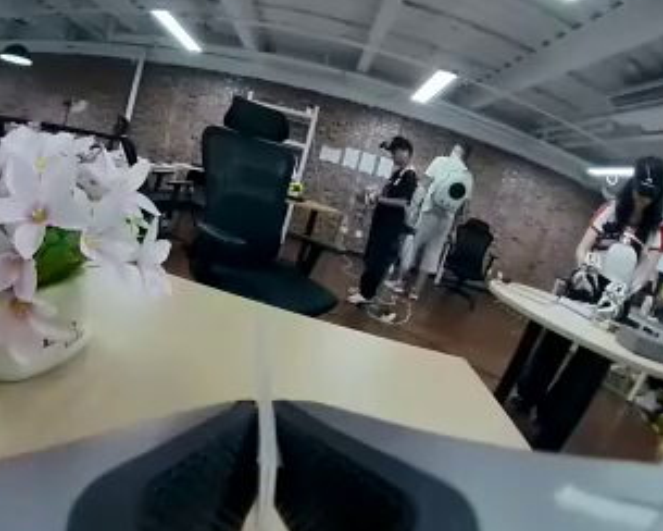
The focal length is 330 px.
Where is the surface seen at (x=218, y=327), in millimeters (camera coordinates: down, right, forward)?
(79, -136, 385)

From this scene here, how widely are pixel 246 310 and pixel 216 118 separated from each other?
4.52 m

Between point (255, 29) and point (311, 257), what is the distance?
3562 millimetres

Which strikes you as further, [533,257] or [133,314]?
[533,257]

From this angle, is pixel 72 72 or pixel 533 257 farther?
pixel 533 257

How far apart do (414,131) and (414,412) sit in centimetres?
493.0

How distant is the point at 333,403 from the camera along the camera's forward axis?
320mm

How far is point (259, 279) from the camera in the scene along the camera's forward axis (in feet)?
4.20

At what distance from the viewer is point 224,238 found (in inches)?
39.78

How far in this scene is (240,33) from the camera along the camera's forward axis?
3324mm

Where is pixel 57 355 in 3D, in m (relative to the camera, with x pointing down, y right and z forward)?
(0.078, -0.208, 0.198)

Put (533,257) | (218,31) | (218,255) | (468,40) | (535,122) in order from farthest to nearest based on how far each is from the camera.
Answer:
(533,257)
(535,122)
(218,31)
(468,40)
(218,255)

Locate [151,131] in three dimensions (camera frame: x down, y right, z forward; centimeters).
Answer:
(-195.4, -256.1, 402.5)

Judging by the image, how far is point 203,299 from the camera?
0.45 meters

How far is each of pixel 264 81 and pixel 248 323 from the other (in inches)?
182.00

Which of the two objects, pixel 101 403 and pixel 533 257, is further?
pixel 533 257

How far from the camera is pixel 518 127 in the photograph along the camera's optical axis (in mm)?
4731

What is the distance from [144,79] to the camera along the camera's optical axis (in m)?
3.79

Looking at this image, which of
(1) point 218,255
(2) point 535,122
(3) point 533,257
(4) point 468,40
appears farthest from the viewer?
(3) point 533,257

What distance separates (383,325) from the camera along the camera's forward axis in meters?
2.68

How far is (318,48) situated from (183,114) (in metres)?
2.12

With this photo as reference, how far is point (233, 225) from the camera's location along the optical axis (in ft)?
4.27

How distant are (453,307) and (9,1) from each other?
6880mm
